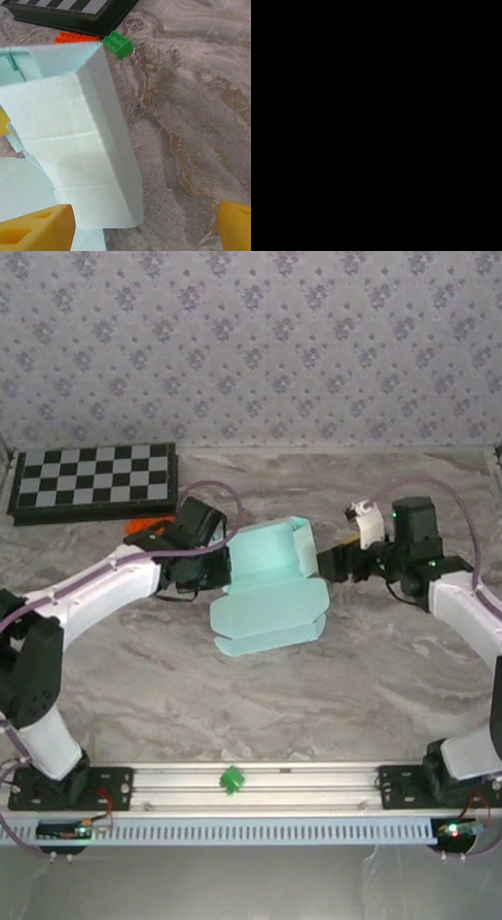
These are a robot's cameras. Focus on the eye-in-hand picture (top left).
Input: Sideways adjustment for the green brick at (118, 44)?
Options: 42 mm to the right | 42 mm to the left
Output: 42 mm to the left
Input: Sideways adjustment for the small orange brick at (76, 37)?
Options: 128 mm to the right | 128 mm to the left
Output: 128 mm to the left
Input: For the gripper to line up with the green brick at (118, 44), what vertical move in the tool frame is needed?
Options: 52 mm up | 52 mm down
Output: 52 mm up
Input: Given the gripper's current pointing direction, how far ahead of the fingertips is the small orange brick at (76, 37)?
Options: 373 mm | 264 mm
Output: 373 mm
